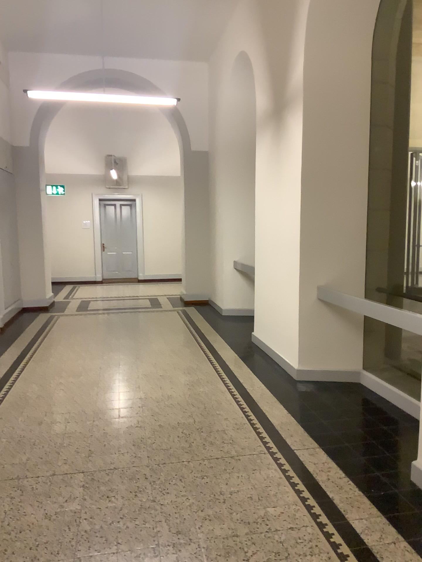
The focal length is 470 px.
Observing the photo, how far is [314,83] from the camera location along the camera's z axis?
442 centimetres

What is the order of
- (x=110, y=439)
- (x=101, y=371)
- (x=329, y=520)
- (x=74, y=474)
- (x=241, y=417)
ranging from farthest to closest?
(x=101, y=371), (x=241, y=417), (x=110, y=439), (x=74, y=474), (x=329, y=520)

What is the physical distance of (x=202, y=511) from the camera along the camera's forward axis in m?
2.54

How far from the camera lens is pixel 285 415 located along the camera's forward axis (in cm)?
381

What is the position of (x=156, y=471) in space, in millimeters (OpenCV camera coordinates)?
(-341, 1245, 2941)

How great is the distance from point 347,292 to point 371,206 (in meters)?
0.89

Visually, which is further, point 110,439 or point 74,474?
point 110,439

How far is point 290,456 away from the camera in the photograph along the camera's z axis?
123 inches

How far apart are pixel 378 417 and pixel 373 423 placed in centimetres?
15

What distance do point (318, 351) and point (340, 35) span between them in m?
3.01

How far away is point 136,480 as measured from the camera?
2.84 m

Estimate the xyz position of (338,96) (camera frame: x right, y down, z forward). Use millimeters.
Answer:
(1204, -1673, 4371)

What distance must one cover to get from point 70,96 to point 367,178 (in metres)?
3.13

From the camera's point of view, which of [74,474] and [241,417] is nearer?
[74,474]

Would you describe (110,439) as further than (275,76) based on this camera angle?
No

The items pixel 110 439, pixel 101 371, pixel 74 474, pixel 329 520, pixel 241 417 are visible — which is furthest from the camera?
pixel 101 371

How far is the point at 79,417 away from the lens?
379cm

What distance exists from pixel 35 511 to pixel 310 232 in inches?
129

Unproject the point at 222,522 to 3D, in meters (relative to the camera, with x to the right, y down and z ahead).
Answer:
(0.06, 1.30, 2.45)

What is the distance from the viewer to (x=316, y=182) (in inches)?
177

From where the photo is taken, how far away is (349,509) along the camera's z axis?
99.8 inches

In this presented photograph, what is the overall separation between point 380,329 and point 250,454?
2314 millimetres

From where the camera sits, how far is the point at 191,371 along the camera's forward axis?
4938 millimetres
